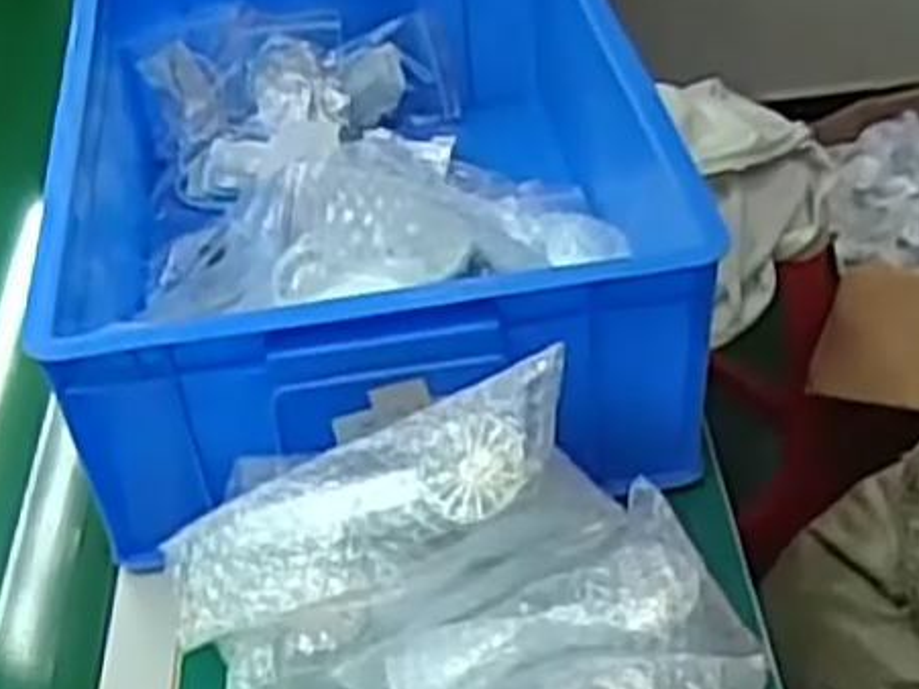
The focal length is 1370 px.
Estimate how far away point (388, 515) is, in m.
0.623
